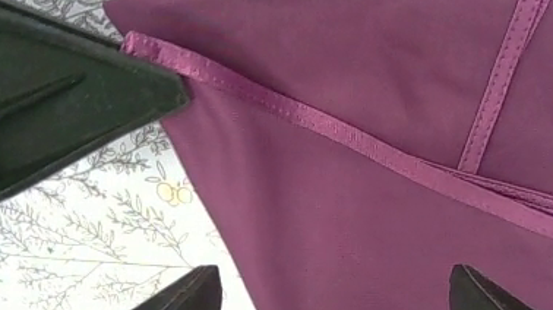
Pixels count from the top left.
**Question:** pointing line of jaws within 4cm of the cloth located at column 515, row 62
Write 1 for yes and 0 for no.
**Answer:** 0

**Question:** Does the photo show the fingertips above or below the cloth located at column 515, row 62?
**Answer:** below

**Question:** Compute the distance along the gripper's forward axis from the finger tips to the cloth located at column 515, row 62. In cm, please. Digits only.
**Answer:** 9.2

